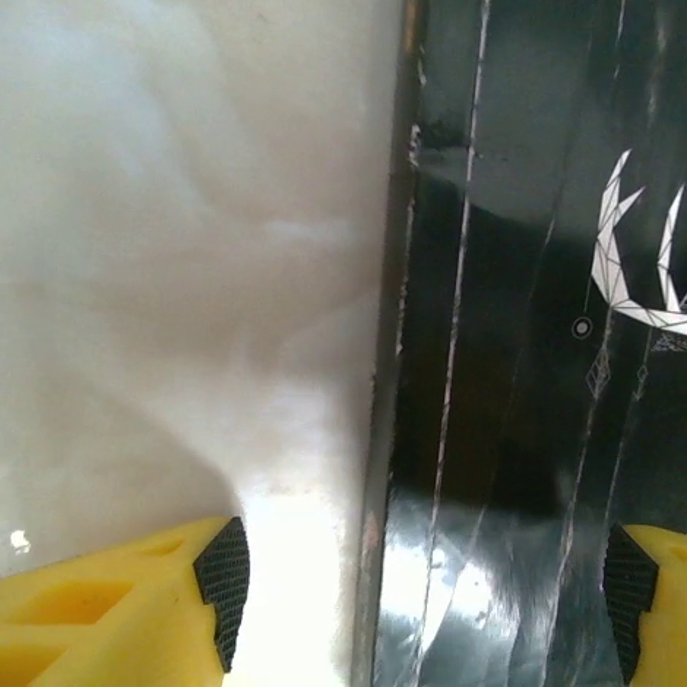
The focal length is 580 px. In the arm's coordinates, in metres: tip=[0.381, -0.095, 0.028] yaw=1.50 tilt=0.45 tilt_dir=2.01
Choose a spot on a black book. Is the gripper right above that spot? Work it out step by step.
Black book: at (623, 351)
Going straight down, the gripper lands at: (422, 543)
Error right in the image: about 0.035 m
Error up in the image: about 0.031 m
Image right, in the arm's axes = (cos(yaw), sin(yaw)) = (cos(1.50), sin(1.50)) = (0.071, 0.997)
Image up, in the arm's axes = (-sin(yaw), cos(yaw)) = (-0.997, 0.071)
Move = error right * image right + error up * image up = 0.035 * (0.071, 0.997) + 0.031 * (-0.997, 0.071) = (-0.028, 0.037) m
New position = tip + move = (0.381, -0.095) + (-0.028, 0.037) = (0.353, -0.058) m
Distance to move = sqrt((-0.028)^2 + 0.037^2) = 0.046 m
Lined up (within 0.02 m)? 0.046 >= 0.02, so no
